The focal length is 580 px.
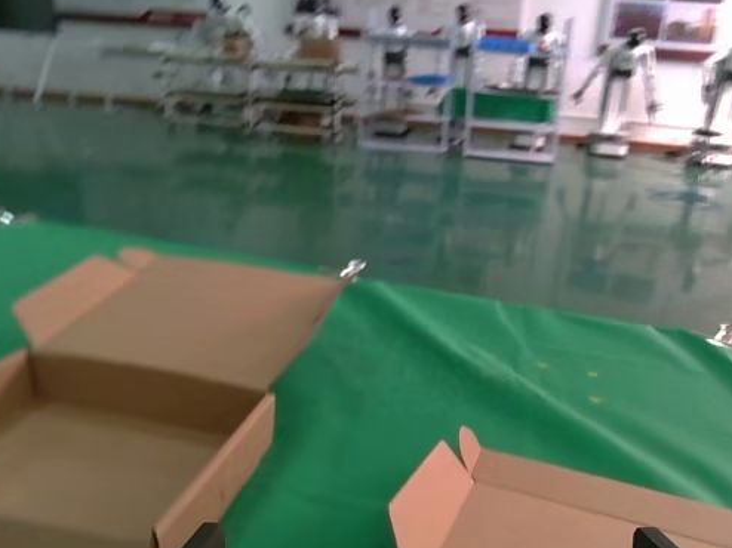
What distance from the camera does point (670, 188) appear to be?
441.0 cm

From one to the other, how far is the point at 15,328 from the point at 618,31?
5287 mm

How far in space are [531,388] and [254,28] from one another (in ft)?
16.848

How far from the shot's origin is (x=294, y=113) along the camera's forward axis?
5113mm

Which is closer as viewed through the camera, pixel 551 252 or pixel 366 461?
pixel 366 461

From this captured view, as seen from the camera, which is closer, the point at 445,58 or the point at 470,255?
the point at 470,255

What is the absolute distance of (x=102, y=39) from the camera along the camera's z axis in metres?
5.522

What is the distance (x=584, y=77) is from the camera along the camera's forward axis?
4.996 meters

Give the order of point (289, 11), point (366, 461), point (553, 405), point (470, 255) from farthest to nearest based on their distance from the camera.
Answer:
point (289, 11) → point (470, 255) → point (553, 405) → point (366, 461)

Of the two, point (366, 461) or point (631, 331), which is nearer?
point (366, 461)

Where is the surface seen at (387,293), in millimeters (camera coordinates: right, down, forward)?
(31, 28, 808)

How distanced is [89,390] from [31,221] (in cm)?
63.6

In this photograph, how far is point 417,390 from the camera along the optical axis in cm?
62.0

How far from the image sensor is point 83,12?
5.498 meters

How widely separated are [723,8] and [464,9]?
2108 mm

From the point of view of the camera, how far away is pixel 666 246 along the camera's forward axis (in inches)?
129.22

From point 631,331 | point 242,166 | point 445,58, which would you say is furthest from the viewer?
point 445,58

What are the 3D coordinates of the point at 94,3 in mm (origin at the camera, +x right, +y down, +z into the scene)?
(-2414, -2406, 5456)

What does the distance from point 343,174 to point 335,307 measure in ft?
12.067

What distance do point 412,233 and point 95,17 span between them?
406.0 cm

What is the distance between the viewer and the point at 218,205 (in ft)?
11.583

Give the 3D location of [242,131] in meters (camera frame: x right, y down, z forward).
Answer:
(-1.086, -1.260, 5.300)

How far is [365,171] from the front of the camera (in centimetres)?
447.5
